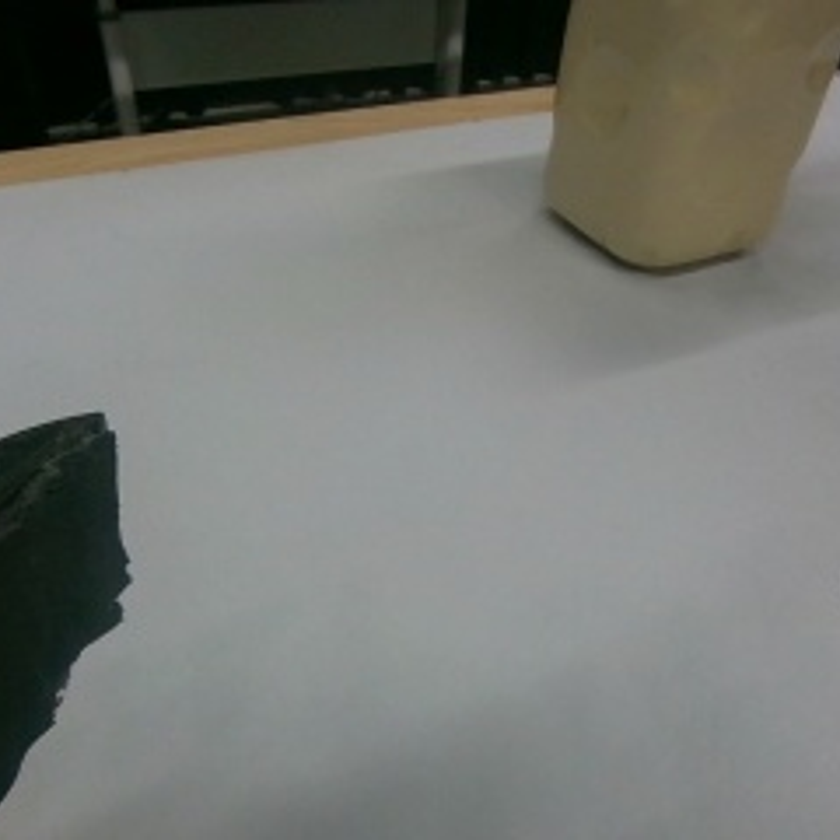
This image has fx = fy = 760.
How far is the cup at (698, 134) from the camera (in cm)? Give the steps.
Actual size ≈ 9.7 cm
Edge pixels: (554, 134), (810, 134)
Size in the image = 810 − 554 = 256 px
Distance = focal length × actual size ÷ size in the image = 760 × 9.7 ÷ 256 = 28.8 cm
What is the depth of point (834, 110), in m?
0.489
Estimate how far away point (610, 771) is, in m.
0.154
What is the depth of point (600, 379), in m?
0.254
